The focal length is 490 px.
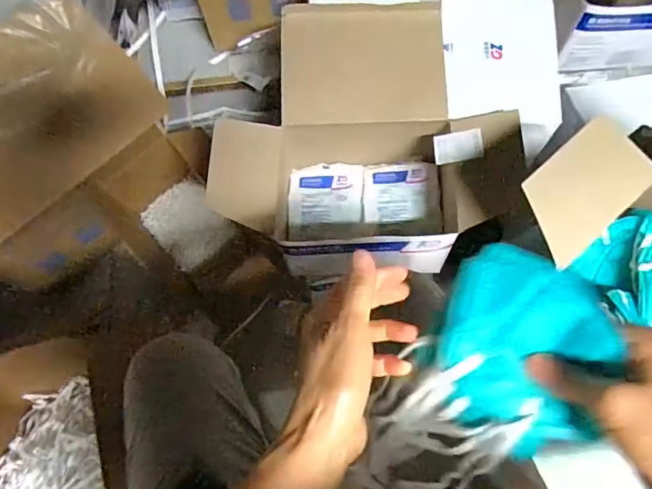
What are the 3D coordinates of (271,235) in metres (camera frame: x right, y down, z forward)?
(-0.078, -0.013, 0.705)

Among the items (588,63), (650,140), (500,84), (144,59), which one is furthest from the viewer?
(144,59)

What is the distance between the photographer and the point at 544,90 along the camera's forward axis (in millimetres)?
761

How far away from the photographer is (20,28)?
0.565m

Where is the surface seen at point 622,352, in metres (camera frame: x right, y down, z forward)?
(0.185, 0.067, 0.300)

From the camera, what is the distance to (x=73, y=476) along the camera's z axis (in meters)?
0.690

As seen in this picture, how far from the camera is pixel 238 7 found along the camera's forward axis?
97.7 cm

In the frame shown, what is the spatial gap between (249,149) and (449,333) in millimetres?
458

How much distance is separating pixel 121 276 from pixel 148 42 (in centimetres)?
50.8

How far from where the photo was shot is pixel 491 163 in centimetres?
68.1

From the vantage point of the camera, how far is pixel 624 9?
0.848 m

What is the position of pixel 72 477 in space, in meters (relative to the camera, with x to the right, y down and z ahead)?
(-0.352, 0.324, 0.689)

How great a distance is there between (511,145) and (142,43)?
2.705ft

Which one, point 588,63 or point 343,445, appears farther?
point 588,63

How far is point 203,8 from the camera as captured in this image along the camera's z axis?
0.940m

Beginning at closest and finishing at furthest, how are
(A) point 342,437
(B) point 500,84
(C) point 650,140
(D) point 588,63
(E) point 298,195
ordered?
(A) point 342,437
(C) point 650,140
(B) point 500,84
(E) point 298,195
(D) point 588,63

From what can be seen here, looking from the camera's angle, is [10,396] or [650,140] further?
[10,396]

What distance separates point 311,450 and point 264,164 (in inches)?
19.51

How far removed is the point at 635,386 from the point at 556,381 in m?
0.049

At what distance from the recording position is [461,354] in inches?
13.48

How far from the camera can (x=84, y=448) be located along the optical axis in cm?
72.5

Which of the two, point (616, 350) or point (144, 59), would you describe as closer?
point (616, 350)

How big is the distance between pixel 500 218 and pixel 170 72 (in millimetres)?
752
